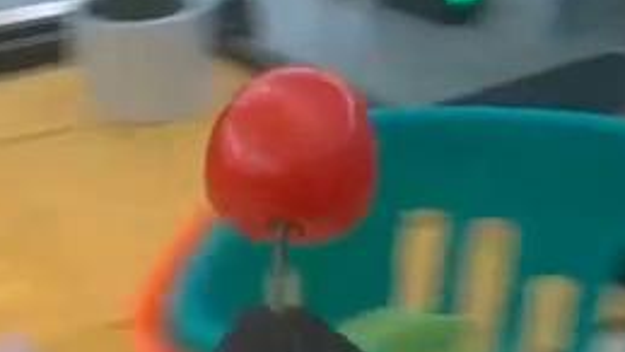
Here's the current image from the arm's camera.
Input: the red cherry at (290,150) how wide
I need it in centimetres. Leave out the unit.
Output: 2.4
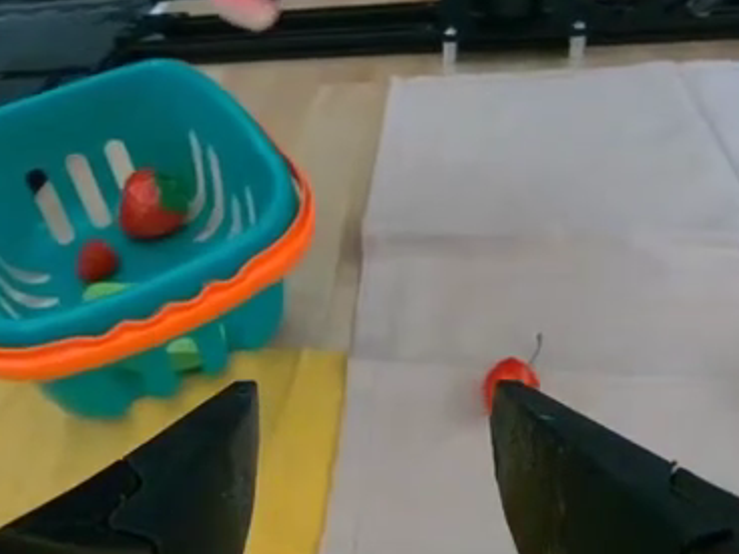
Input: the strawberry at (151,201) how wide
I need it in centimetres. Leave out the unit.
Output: 4.0
